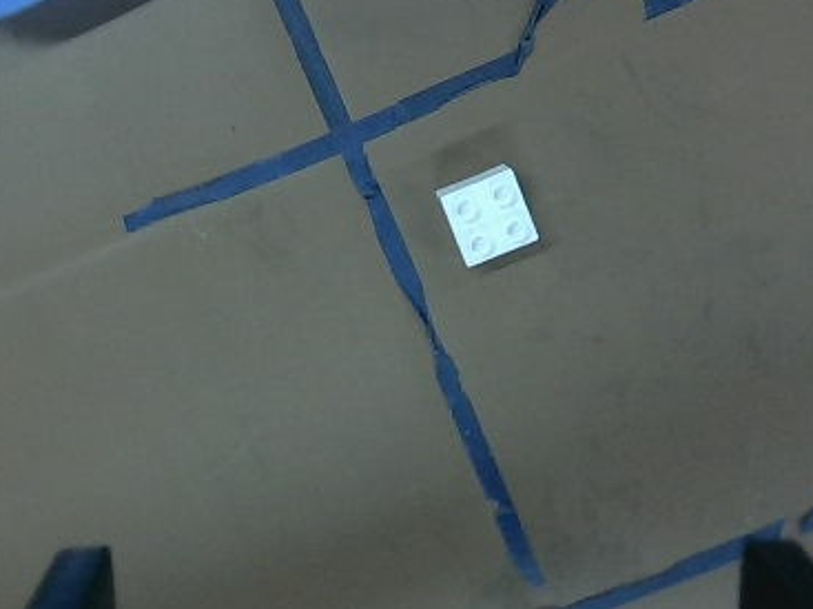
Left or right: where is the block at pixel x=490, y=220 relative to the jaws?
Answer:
Right.
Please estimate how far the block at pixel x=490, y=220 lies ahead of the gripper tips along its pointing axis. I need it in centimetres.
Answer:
26.8 cm from the fingertips.
